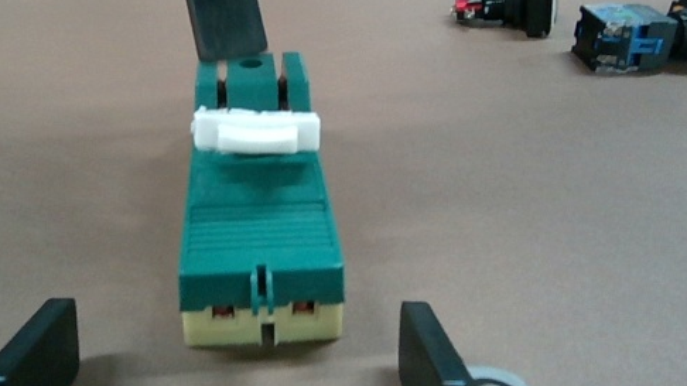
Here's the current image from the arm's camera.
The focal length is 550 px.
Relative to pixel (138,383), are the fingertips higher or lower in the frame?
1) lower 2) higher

2

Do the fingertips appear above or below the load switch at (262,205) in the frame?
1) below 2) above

1

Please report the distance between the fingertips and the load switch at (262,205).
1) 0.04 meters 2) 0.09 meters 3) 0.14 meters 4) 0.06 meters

1

